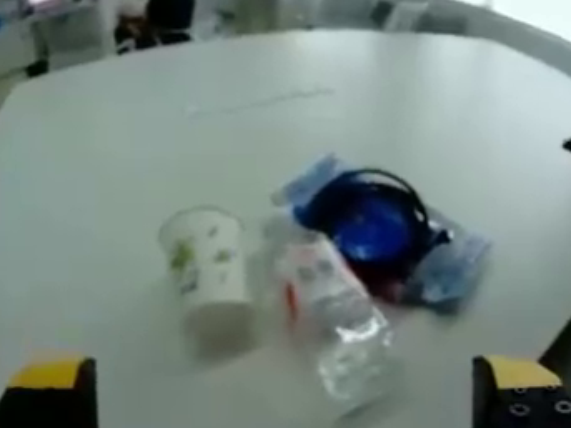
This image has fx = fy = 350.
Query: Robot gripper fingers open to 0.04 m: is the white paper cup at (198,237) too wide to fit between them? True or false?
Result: true
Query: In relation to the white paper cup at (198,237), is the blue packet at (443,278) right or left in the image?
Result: right
